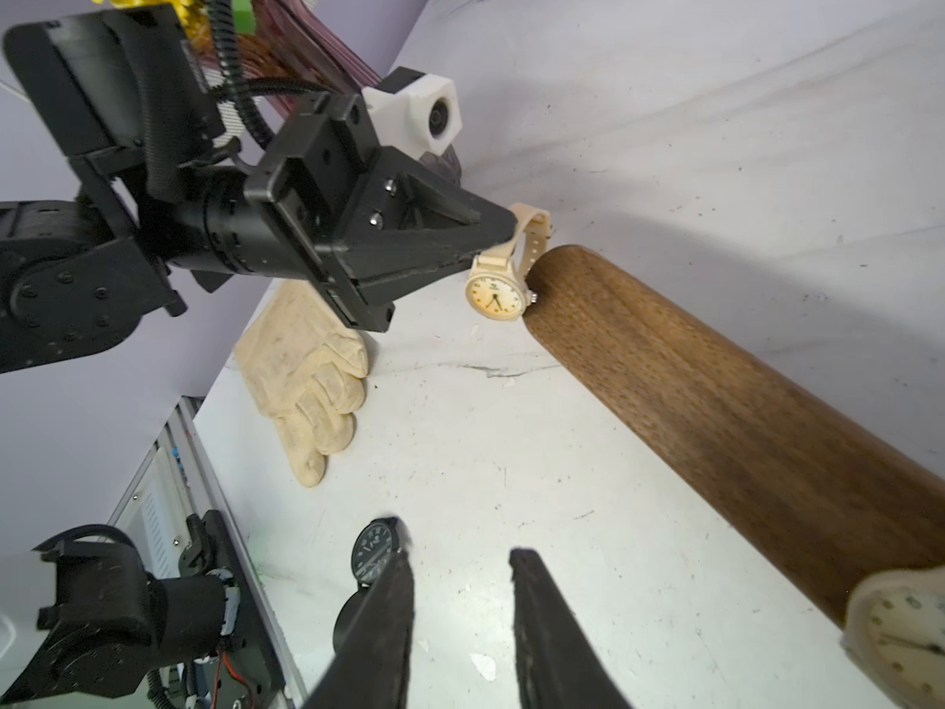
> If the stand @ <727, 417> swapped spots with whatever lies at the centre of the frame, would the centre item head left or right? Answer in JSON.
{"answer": "right"}
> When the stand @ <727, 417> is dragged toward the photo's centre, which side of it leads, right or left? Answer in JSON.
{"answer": "left"}
